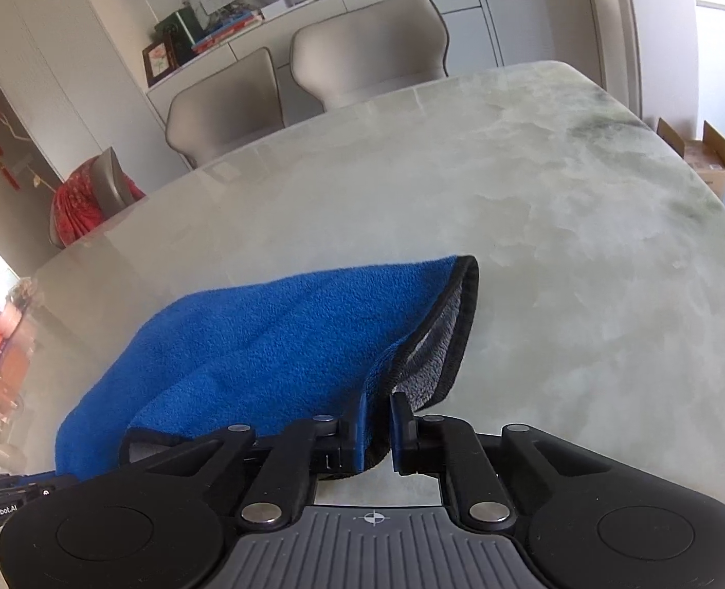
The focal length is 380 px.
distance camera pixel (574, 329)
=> 18.6 cm
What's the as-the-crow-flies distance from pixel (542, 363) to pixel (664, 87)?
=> 124.2 cm
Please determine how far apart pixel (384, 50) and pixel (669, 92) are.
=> 90.4 cm
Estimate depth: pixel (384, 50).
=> 94.4 cm
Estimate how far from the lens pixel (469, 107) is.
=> 41.5 cm
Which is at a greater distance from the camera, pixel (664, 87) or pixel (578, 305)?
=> Pixel (664, 87)
